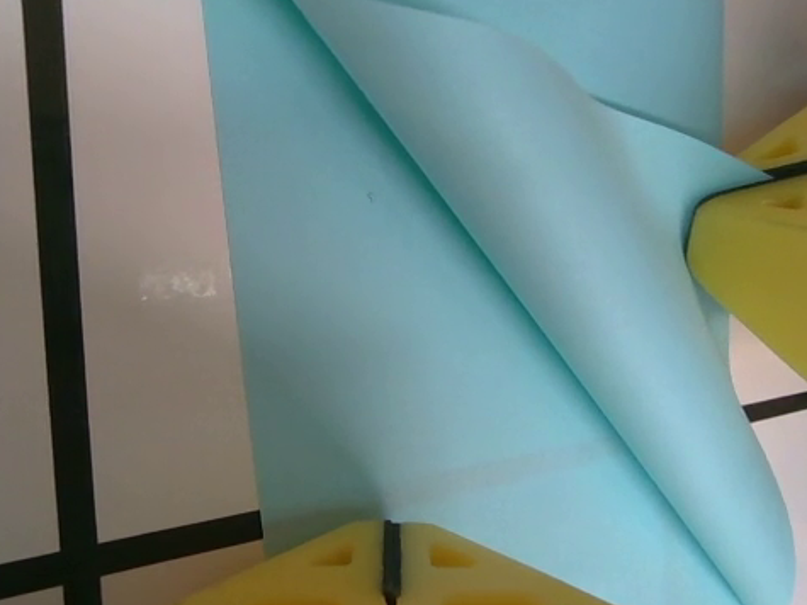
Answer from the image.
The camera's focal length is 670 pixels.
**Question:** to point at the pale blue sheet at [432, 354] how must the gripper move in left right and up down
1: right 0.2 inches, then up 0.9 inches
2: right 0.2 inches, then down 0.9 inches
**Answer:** 1

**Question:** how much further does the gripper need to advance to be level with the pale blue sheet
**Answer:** 0.7 inches

